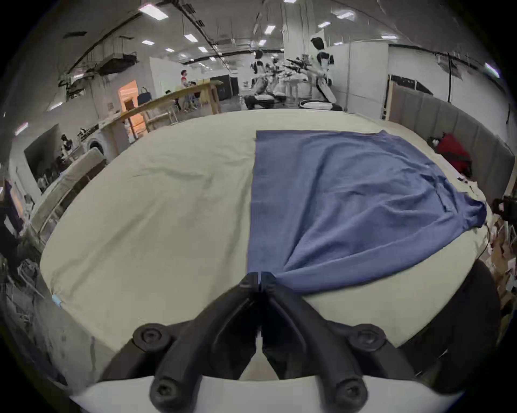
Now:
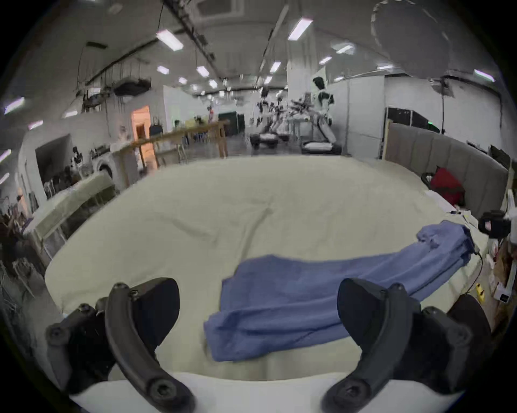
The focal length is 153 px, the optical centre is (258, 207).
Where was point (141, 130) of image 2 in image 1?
[130, 104]
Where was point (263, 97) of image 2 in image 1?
[258, 58]
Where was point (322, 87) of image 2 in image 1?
[321, 48]
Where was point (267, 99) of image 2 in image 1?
[262, 60]
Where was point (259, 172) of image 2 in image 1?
[258, 120]
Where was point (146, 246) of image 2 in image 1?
[131, 199]
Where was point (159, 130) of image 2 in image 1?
[148, 98]
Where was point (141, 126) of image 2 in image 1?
[129, 100]
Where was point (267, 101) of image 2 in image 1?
[262, 62]
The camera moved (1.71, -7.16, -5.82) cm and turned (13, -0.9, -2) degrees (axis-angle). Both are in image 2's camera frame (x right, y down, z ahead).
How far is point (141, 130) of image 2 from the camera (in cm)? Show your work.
In image 1: (130, 104)
Lens distortion: too large to triangulate
Depth by eye ≈ 524.7 cm
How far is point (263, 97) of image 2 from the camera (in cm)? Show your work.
In image 1: (258, 58)
Lens distortion: too large to triangulate
Depth by eye ≈ 315.7 cm
